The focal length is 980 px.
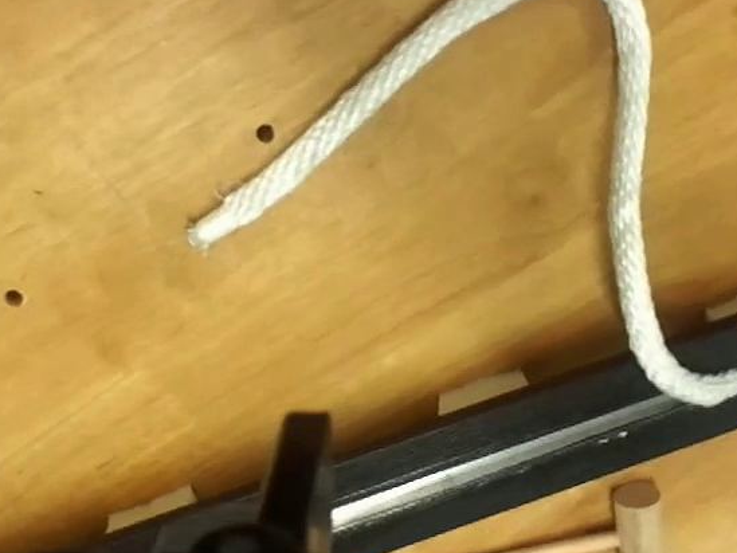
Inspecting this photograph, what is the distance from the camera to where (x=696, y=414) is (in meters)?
0.542

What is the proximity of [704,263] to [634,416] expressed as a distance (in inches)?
4.07

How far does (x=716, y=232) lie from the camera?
563 millimetres

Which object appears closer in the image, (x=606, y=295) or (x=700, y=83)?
(x=700, y=83)

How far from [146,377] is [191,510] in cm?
7.9

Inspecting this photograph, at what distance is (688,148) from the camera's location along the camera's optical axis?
543 millimetres

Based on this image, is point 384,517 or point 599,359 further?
point 599,359

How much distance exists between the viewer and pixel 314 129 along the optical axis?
0.509 m

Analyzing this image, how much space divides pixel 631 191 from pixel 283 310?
0.653 feet

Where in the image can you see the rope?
(630, 180)

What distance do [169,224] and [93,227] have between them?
39 mm

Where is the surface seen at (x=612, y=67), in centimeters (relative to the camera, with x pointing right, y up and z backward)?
(12.9, 11.0, -52.1)

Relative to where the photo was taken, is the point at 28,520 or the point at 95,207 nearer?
the point at 95,207

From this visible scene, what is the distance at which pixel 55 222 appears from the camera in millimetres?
518

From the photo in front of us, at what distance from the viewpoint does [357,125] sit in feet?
1.667

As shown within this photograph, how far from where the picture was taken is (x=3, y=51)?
1.595ft

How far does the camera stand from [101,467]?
574 mm

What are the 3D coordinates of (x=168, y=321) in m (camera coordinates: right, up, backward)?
(-0.109, -0.025, -0.545)
